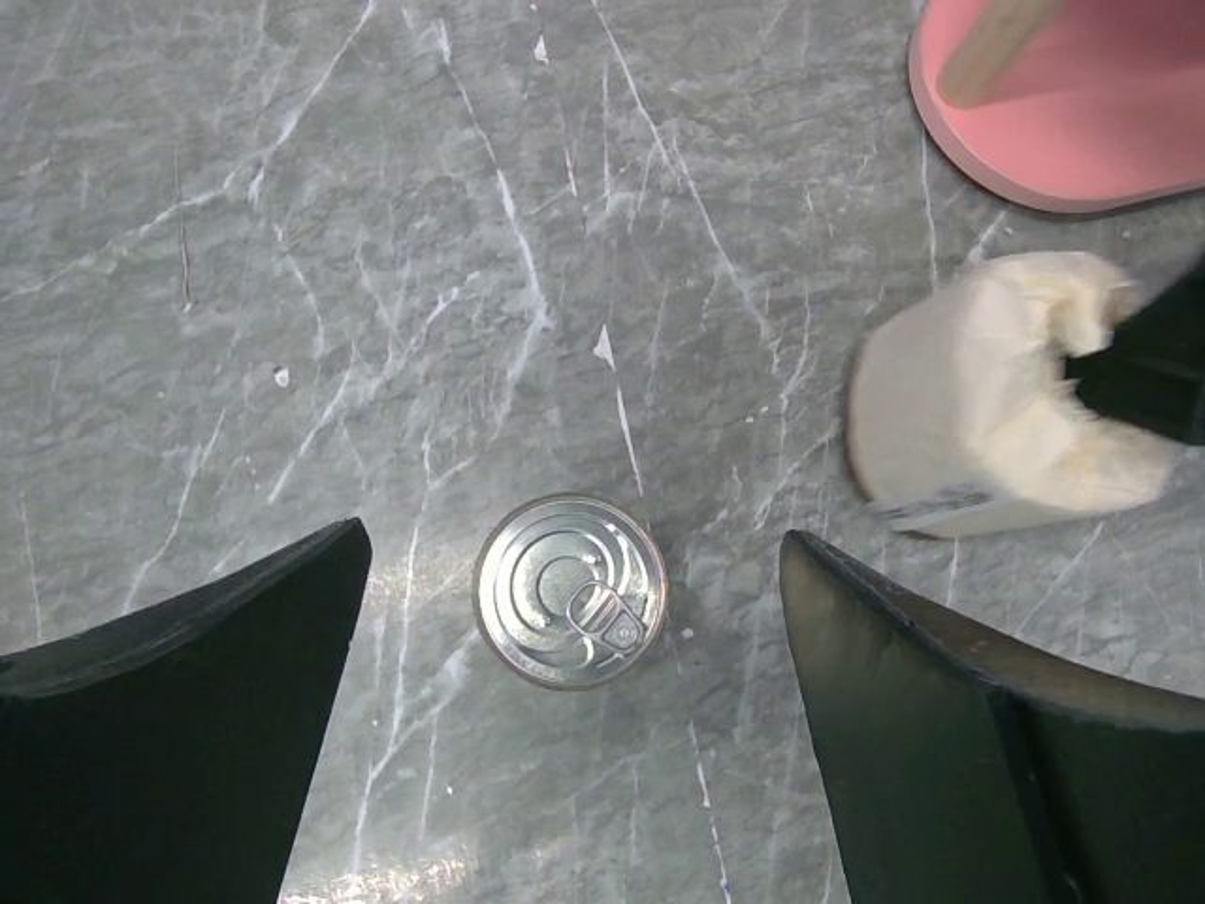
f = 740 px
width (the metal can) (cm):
7.3
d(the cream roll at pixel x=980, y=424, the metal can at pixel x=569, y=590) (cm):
17.9
